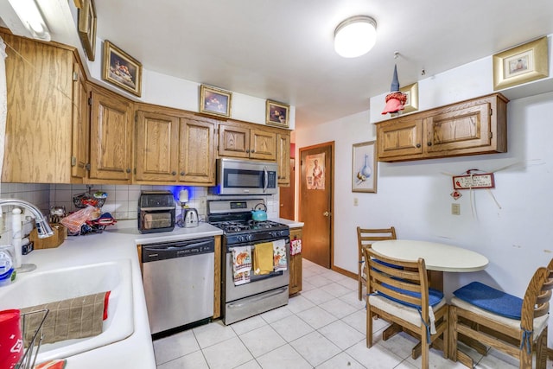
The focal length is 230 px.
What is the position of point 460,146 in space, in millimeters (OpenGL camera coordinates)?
(1610, 333, -2061)

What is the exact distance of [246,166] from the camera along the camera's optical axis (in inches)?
105

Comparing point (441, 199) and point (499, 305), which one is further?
point (441, 199)

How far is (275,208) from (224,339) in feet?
5.41

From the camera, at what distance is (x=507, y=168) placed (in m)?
2.02

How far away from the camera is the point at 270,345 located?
1.96 metres

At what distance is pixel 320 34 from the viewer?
5.40 ft

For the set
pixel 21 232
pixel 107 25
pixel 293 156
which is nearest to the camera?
pixel 21 232

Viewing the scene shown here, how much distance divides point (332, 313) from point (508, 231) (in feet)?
5.73

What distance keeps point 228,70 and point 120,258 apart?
5.77ft

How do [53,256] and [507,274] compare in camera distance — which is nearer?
[53,256]

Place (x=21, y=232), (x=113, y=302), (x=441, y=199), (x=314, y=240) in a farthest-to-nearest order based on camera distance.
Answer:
(x=314, y=240), (x=441, y=199), (x=21, y=232), (x=113, y=302)

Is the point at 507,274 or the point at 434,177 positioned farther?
the point at 434,177

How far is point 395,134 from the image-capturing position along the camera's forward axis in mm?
2545

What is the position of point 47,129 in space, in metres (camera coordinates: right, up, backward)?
(-1.29, 0.31, -1.32)

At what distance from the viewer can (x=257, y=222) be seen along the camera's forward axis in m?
2.75

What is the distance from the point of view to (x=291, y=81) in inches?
93.7

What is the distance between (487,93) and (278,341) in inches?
106

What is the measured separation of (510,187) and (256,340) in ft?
8.30

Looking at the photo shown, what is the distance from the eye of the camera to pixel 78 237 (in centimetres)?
193

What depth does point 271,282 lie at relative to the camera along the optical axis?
2451 mm

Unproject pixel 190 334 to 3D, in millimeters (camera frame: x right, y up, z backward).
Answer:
(-762, -1332, -2082)

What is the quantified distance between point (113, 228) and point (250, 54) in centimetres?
203
